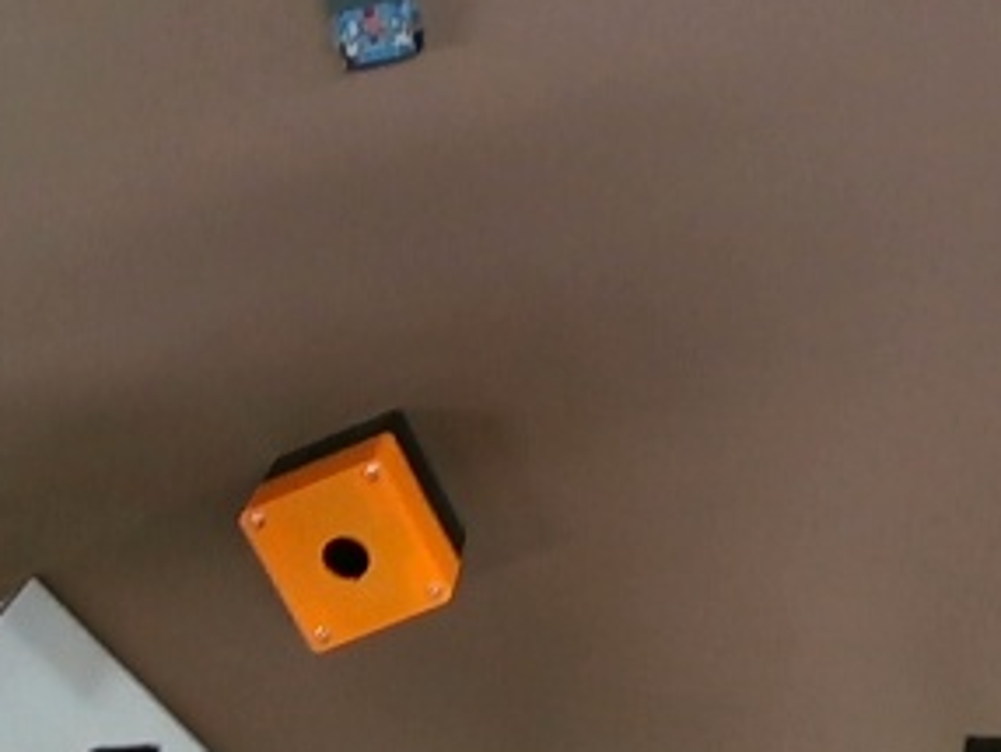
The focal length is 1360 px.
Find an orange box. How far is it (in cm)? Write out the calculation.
Location: (355, 536)
Endpoints: (272, 579), (443, 489)
Size in pixels = sqrt((443 - 272)**2 + (579 - 489)**2) = 193 px
Actual size ~ 8.7 cm
Distance from the camera = focal length * actual size / size in pixels = 1360 * 8.7 / 193 = 61.3 cm
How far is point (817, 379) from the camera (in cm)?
65.8
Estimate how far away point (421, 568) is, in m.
0.618
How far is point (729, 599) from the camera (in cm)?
69.1
